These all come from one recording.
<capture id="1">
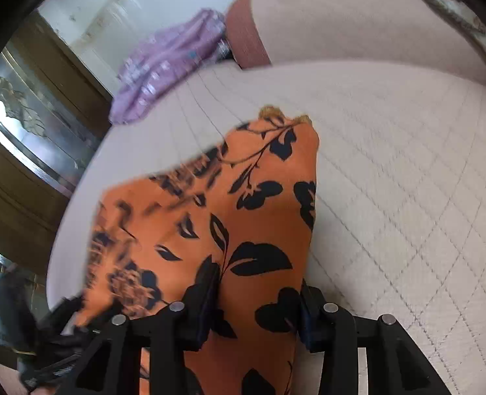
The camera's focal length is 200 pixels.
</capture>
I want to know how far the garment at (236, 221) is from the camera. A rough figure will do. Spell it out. one hundred thirteen millimetres
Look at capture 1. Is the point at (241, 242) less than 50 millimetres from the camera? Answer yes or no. no
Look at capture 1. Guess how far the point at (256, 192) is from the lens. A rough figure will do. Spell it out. one hundred seventeen millimetres
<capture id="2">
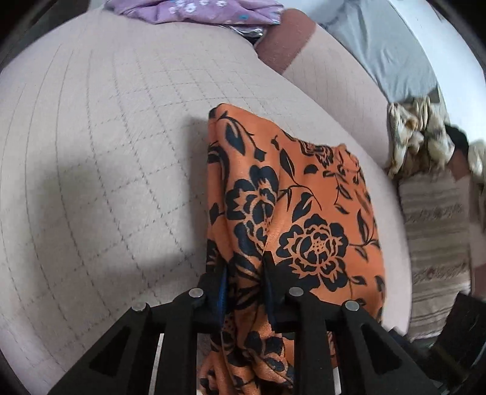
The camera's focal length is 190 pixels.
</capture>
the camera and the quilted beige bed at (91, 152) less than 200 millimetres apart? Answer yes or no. yes
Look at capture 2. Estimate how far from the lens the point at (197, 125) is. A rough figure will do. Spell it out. one hundred eighty-two millimetres
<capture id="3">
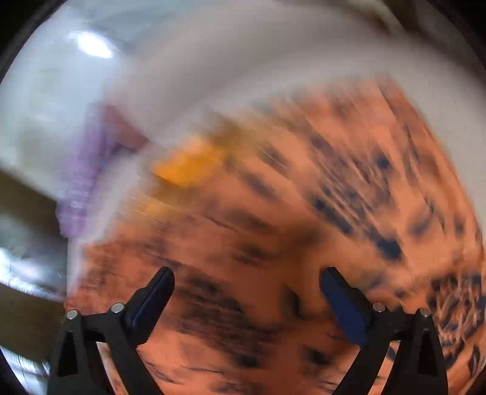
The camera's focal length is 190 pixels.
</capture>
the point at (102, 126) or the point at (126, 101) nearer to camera the point at (126, 101)
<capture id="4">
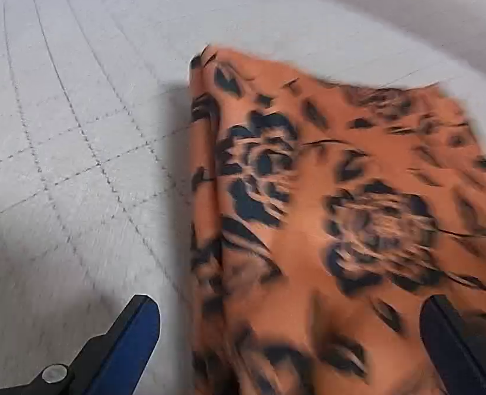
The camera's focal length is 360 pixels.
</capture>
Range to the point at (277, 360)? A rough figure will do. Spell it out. one hundred eleven millimetres
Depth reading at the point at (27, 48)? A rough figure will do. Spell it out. two hundred forty-three millimetres
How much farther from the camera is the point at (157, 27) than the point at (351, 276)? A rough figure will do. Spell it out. one hundred fifty-three millimetres
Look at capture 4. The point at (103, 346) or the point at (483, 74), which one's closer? the point at (103, 346)
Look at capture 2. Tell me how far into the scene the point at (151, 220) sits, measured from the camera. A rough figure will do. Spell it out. one hundred twenty-eight millimetres
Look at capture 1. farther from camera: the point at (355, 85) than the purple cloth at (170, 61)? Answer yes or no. no
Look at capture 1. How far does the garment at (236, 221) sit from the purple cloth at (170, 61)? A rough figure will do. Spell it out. four hundred sixty-four millimetres
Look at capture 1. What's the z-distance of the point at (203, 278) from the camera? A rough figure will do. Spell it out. ninety-six millimetres
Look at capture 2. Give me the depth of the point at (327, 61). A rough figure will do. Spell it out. three hundred sixty-seven millimetres
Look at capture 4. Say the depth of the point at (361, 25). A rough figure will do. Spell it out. four hundred forty-five millimetres
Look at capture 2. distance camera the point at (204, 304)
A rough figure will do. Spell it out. seventy-four millimetres
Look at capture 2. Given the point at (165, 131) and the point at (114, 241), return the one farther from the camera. the point at (165, 131)
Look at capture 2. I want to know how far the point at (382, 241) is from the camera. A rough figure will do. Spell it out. three hundred forty-five millimetres
